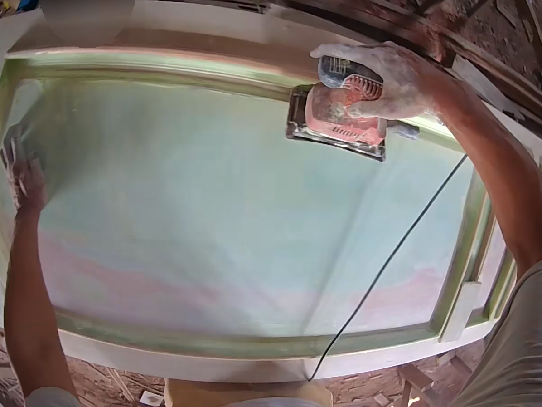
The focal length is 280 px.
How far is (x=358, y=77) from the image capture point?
314mm

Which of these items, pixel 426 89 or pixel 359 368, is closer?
pixel 426 89

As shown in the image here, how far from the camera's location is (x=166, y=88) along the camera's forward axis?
0.407 m

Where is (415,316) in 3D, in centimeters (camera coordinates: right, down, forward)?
(36.7, 30.2, 61.8)

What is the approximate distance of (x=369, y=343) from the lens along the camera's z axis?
24.49 inches

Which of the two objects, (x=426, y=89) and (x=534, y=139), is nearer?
(x=426, y=89)

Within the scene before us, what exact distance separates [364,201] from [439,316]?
445mm

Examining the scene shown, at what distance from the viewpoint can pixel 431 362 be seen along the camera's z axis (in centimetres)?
187.2

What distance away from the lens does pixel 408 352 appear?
0.617 meters

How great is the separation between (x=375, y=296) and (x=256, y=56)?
1.762ft

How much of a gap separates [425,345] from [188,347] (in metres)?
0.627

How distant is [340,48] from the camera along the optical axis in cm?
30.7

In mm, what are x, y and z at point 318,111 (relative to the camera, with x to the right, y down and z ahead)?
(68, -135, 390)

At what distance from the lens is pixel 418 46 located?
1.090m

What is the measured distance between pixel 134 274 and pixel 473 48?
1.806 meters

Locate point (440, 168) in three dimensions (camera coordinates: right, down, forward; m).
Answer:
(0.365, -0.076, 0.522)

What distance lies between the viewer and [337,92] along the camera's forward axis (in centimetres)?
37.9

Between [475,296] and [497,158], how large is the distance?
592 mm

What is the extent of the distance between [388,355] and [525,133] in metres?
0.789

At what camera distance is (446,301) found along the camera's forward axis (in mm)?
615
